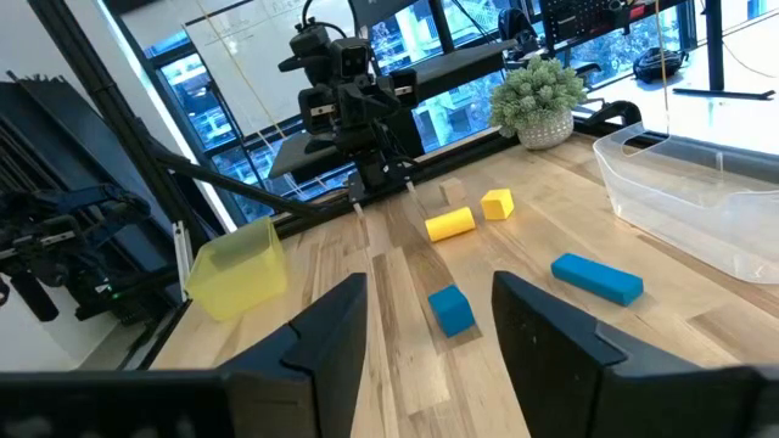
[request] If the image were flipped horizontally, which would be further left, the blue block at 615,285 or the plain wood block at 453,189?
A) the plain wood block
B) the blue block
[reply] B) the blue block
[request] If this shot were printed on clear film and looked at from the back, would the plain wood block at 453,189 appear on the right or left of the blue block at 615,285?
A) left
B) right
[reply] B) right
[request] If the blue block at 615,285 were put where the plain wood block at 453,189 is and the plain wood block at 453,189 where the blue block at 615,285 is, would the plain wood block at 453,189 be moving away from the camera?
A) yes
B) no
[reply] B) no
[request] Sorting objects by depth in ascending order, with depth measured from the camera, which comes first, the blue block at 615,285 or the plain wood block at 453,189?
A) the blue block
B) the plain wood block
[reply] A) the blue block
